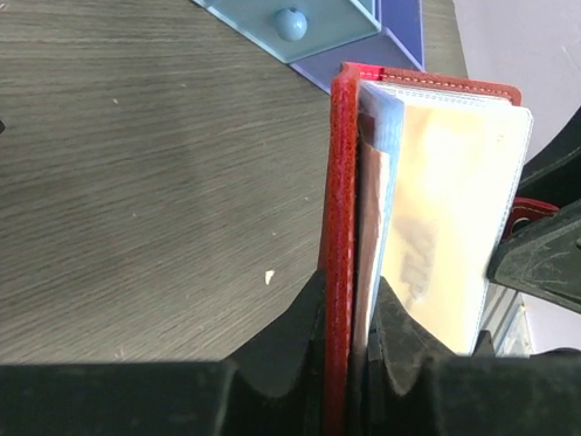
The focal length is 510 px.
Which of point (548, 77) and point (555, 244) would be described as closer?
point (555, 244)

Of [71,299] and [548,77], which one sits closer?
[71,299]

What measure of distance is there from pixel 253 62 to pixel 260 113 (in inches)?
1.31

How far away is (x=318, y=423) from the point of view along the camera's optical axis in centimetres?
8.3

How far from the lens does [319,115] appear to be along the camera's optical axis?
38.1cm

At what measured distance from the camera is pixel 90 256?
0.743ft

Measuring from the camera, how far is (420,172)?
153 millimetres

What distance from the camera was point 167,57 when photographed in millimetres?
273

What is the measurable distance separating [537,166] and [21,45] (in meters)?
0.215

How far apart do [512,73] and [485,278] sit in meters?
0.607

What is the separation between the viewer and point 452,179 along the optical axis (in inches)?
6.07

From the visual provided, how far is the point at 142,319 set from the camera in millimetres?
241

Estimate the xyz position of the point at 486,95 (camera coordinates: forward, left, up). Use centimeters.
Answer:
(15.7, -6.4, 4.0)

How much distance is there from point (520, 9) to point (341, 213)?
0.698 metres

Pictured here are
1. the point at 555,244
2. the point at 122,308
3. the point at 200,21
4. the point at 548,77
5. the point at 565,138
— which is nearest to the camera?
the point at 555,244

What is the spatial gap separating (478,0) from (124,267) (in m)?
0.644

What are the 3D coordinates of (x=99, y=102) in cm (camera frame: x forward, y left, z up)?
(23.9, 8.4, 5.2)

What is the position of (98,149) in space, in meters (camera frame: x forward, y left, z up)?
(0.235, 0.084, 0.031)

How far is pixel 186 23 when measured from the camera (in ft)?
0.940

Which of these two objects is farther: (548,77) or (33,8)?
(548,77)

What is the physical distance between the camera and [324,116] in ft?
1.263

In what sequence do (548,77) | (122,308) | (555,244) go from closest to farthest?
(555,244) < (122,308) < (548,77)

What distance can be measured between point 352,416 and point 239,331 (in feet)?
0.662
